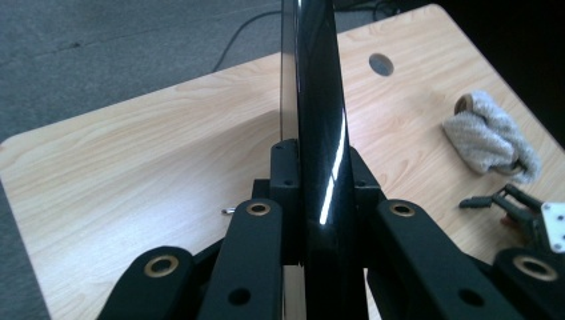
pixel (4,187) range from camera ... 30.1 cm
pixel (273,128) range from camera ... 40.7 cm
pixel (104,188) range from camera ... 32.5 cm
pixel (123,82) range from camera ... 106.9 cm
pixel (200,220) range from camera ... 33.8 cm
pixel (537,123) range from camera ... 55.4 cm
